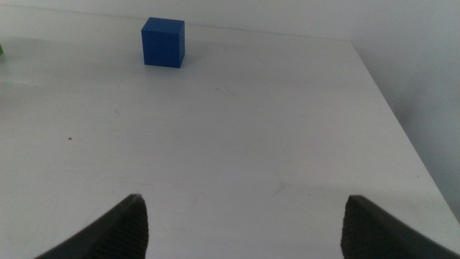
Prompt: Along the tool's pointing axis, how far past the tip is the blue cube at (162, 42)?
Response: about 0.361m

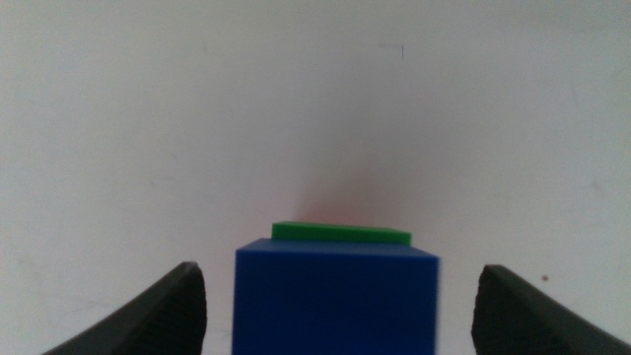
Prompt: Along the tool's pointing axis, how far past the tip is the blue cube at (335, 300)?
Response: about 0.006m

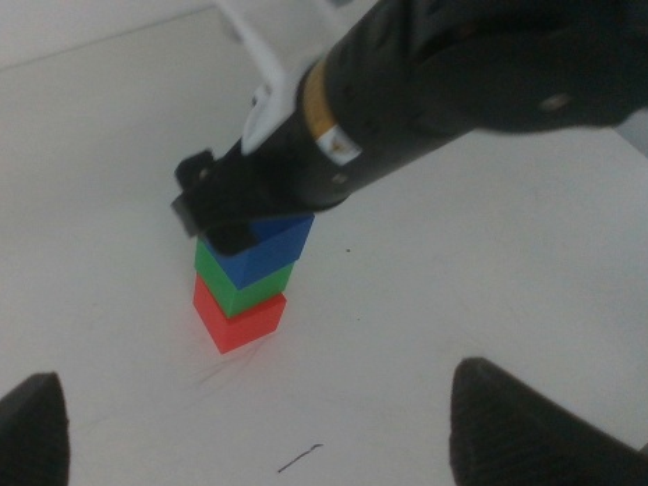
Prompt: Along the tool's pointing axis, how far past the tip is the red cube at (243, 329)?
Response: about 0.325m

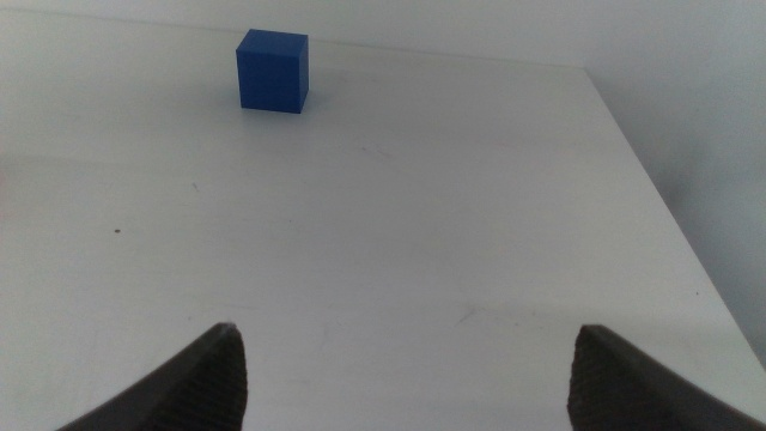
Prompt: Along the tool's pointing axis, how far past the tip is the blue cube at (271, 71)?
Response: about 0.361m

